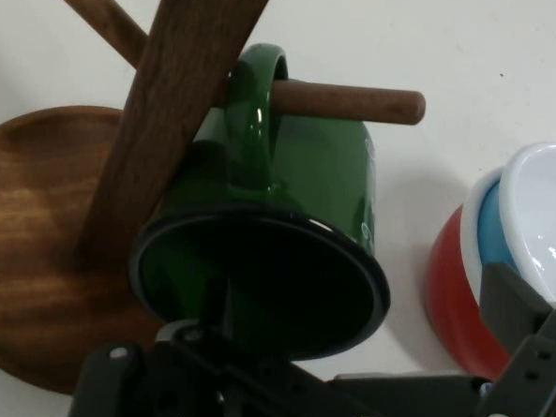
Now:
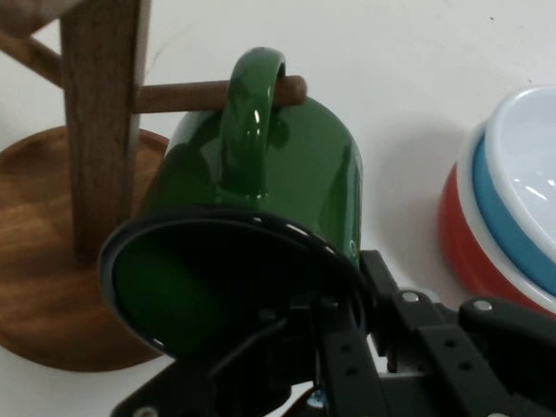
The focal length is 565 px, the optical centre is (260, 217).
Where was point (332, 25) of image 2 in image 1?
[344, 47]
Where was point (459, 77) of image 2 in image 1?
[464, 126]
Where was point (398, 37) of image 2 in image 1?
[408, 73]
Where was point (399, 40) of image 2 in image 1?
[409, 77]
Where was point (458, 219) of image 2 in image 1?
[453, 269]
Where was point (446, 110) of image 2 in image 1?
[447, 156]
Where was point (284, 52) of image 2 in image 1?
[290, 63]
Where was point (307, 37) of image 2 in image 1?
[316, 52]
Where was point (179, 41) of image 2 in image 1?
hidden
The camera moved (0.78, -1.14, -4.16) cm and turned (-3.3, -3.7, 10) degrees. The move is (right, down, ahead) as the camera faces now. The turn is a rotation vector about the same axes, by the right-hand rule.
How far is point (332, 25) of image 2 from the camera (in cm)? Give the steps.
In image 1: (344, 47)
Lens distortion: small
With the camera's turn undone = (344, 47) rotated by (3.3, 3.7, -10) degrees = (349, -7)
Parallax in y = -7 − 25 = -32 px
Pixels from centre = -7 − 217 = -224 px
Depth = (focal length × move down − pixels from centre × move ahead) ÷ parallax = (565 × (-1.14) − (-224) × (-4.16)) ÷ (-32) = (-644.1 − 931.84) ÷ (-32) = -1575.94 ÷ (-32) = 49.2 cm
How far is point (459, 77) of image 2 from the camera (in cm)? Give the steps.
In image 1: (464, 126)
Lens distortion: small
With the camera's turn undone = (464, 126) rotated by (3.3, 3.7, -10) degrees = (486, 51)
Parallax in x = 486 − 459 = 27 px
Pixels from centre = 486 − 260 = 226 px
Depth = (focal length × move right − pixels from centre × move ahead) ÷ parallax = (565 × 0.78 − 226 × (-4.16)) ÷ 27 = (440.7 − (-940.16)) ÷ 27 = 1380.86 ÷ 27 = 51.1 cm
